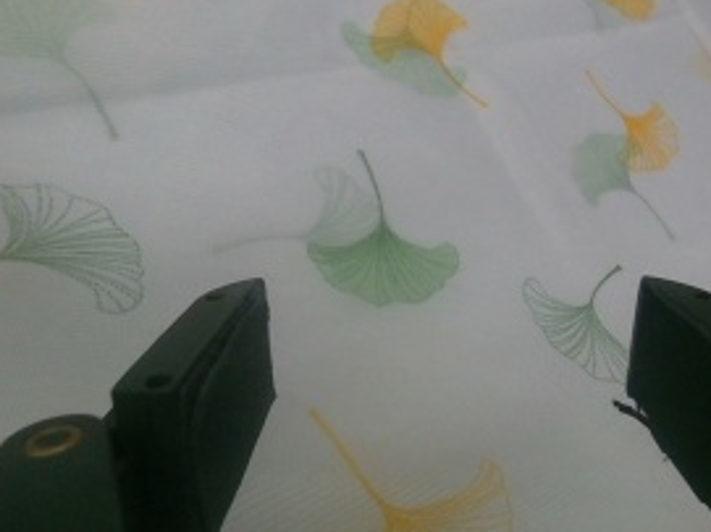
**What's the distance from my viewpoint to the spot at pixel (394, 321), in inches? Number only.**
7.3

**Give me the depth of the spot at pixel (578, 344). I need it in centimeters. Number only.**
20.6

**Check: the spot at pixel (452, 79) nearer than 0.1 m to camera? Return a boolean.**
False

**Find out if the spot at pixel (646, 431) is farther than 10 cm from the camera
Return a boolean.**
True

